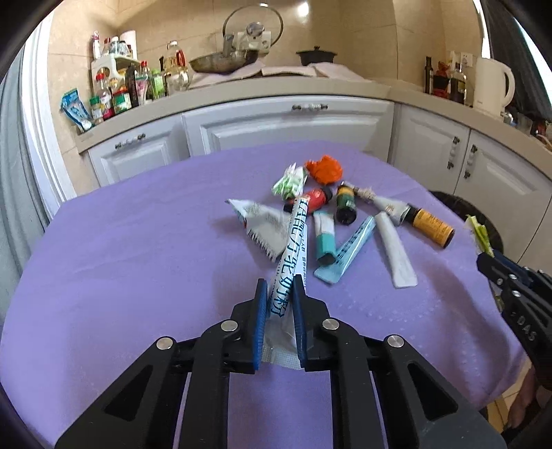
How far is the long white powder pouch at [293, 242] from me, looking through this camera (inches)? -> That's 5.4 inches.
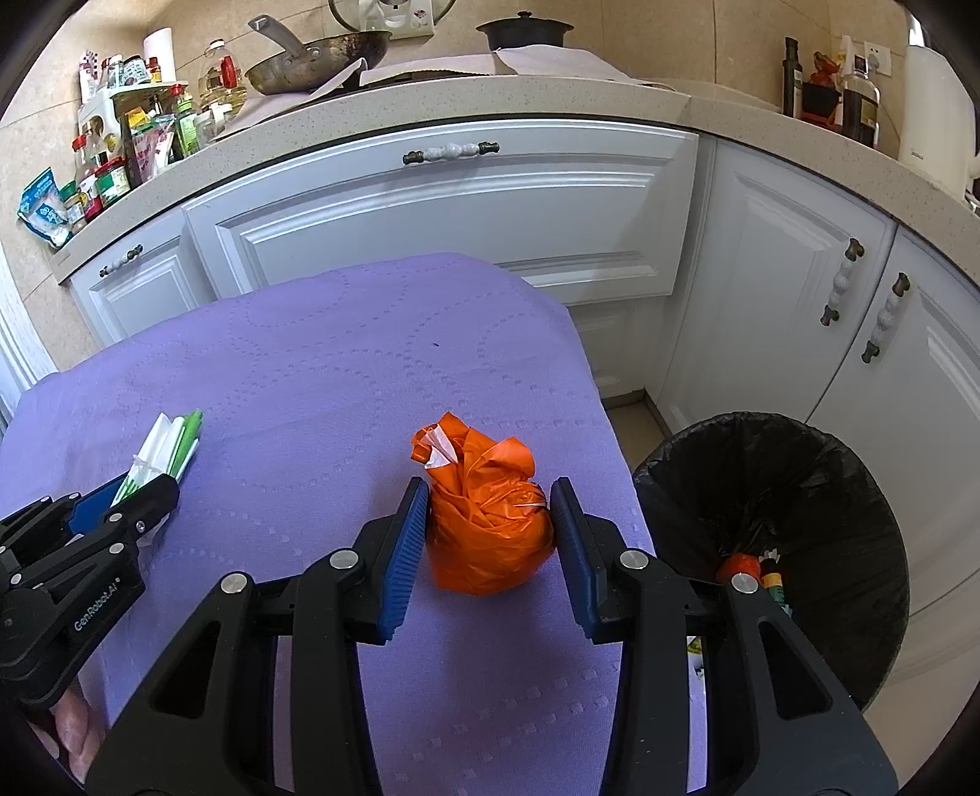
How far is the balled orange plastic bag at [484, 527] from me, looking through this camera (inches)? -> That's 4.0 inches.
